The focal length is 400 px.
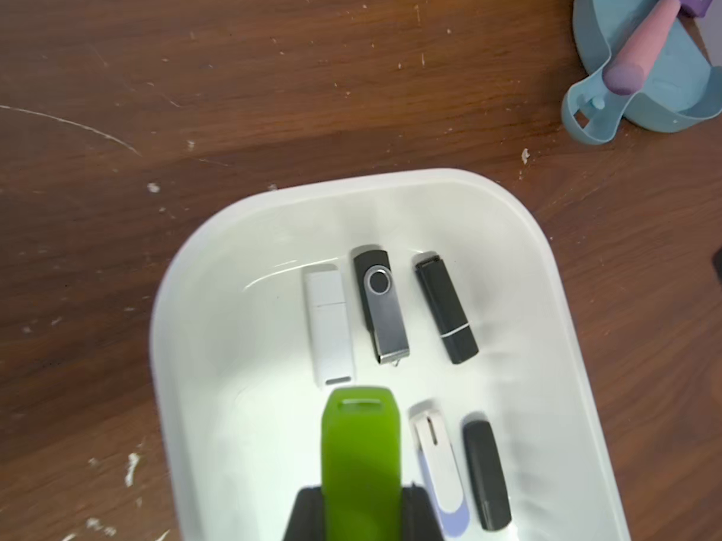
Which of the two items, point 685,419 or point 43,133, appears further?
point 685,419

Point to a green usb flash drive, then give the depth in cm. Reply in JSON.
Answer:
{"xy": [361, 456], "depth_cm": 8.5}

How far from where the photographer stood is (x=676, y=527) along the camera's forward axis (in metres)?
0.262

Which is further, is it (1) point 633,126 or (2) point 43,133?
(1) point 633,126

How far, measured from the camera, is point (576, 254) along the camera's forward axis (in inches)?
10.48

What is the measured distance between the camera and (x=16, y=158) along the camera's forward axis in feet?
0.584

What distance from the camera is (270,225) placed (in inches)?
6.24

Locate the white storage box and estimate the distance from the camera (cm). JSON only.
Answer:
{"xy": [195, 265], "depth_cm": 13.7}

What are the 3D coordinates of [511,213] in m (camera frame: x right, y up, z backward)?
(0.066, 0.023, -0.174)

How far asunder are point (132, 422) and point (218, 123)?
139 millimetres

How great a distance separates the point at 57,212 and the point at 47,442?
9.1 cm

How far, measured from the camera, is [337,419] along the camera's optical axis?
0.085 meters

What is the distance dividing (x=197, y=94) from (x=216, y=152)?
0.100 feet

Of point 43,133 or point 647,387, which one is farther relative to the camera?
point 647,387

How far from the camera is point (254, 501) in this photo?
0.185 metres

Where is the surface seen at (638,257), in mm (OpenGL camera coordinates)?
(200, 9, -284)

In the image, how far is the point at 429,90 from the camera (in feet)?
0.813

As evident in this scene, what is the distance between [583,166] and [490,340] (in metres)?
0.150

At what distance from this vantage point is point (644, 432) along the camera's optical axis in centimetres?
26.5
